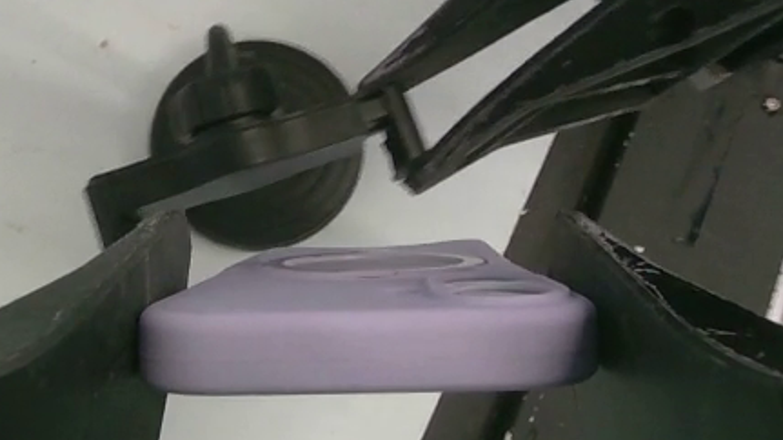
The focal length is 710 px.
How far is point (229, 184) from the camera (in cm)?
18.8
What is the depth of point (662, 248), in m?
0.413
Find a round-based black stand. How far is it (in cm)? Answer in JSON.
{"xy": [244, 84], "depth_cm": 18.8}
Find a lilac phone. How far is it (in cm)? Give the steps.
Location: (442, 317)
Opposite edges: (142, 322), (592, 314)
Apparent span = sqrt((592 - 142)**2 + (322 - 314)**2) = 450 px
Real span ~ 7.0 cm
Depth = focal length * real span / apparent span = 710 * 7.0 / 450 = 11.0 cm
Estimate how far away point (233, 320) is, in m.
0.108
